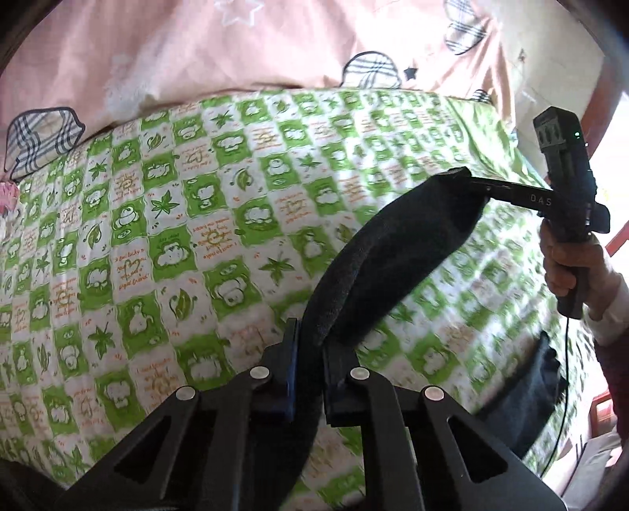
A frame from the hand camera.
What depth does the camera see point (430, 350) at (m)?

I'd say 0.184 metres.

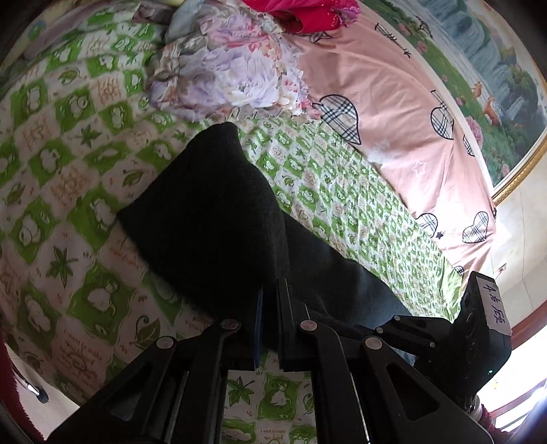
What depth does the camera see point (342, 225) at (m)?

I'd say 0.362 metres.

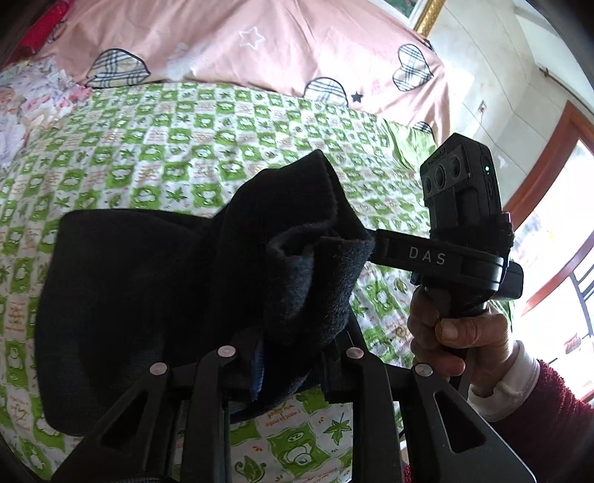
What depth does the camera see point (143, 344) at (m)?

I'd say 0.129 metres.

